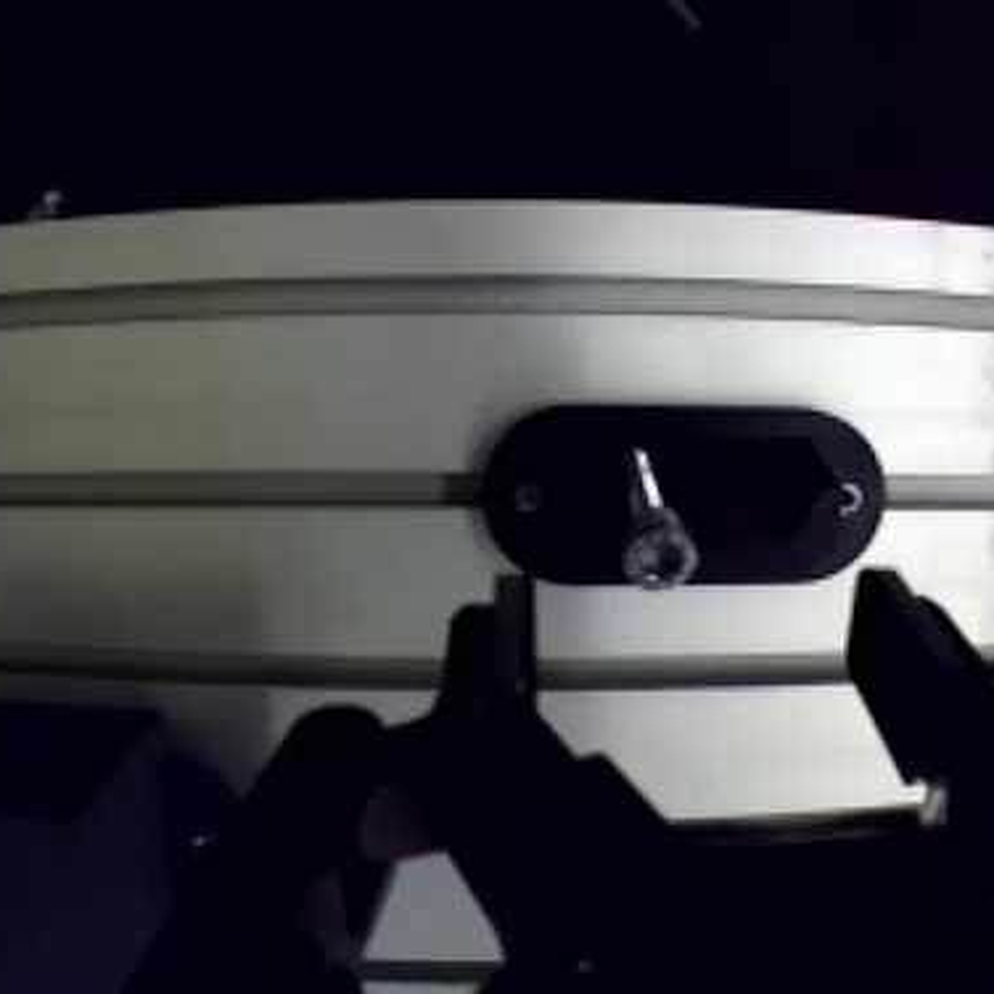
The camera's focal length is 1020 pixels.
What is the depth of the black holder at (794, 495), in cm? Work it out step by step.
Real size ≈ 10.6 cm
Edge pixels: (477, 497), (886, 497)
Apparent size = 886 - 477 = 409 px
Distance = focal length · real size / apparent size = 1020 · 10.6 / 409 = 26.4 cm
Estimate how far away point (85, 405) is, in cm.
25.5
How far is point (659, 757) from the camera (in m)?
0.275
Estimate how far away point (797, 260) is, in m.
0.252
